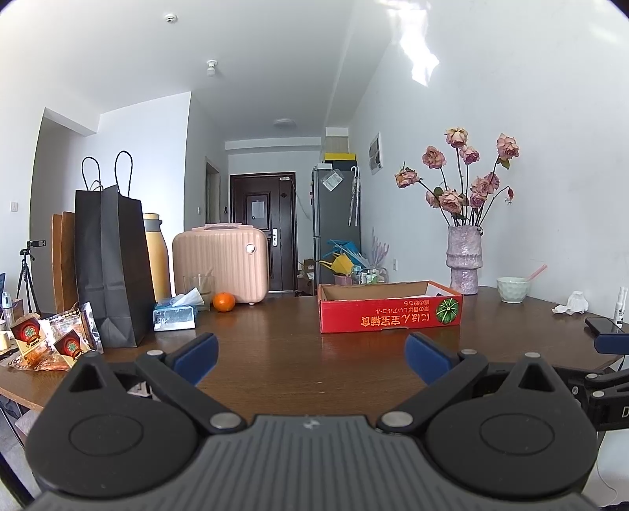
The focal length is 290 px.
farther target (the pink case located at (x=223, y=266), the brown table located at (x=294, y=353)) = The pink case.
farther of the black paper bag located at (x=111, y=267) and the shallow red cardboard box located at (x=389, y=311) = The shallow red cardboard box.
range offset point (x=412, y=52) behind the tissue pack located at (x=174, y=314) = 35.0 inches.
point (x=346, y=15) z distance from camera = 64.7 inches.
